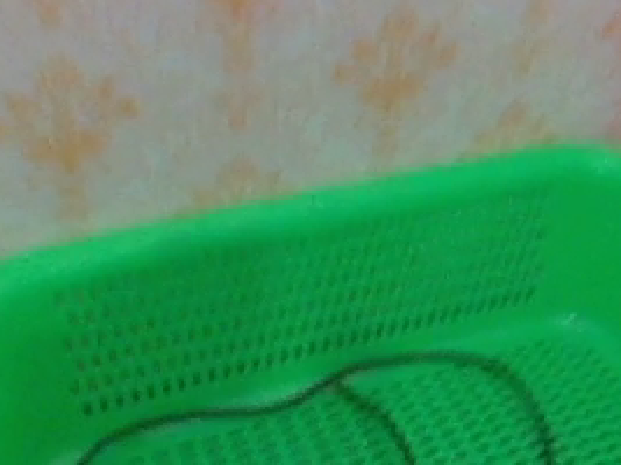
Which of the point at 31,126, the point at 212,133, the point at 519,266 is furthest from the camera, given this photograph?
the point at 519,266

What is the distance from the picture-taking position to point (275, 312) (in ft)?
1.45

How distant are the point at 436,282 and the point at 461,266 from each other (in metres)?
0.01

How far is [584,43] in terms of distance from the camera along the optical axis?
1.421 feet

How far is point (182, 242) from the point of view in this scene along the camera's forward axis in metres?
0.40

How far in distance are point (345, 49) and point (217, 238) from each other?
0.328 ft

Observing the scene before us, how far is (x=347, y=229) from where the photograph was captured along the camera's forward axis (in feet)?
1.41

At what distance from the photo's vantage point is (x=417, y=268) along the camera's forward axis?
1.506 ft

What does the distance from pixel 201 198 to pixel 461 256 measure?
0.14 meters

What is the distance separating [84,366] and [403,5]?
8.26 inches

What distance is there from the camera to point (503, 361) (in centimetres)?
48.1

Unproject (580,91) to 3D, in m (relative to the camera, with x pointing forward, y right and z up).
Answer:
(0.454, 0.136, 0.071)

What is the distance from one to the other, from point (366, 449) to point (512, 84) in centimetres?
18.4

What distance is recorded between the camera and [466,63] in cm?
41.5

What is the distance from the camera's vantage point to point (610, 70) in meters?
0.45

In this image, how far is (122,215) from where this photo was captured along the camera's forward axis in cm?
40.0

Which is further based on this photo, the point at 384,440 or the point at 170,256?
the point at 384,440

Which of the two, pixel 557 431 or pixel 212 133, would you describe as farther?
pixel 557 431

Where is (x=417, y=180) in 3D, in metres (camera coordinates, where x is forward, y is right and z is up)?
(0.438, 0.051, 0.026)

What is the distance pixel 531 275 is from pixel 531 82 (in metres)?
0.11

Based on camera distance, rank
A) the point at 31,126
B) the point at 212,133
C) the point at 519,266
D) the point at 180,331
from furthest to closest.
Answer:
the point at 519,266 → the point at 180,331 → the point at 212,133 → the point at 31,126

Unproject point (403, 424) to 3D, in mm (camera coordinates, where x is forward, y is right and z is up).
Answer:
(451, 45, -90)
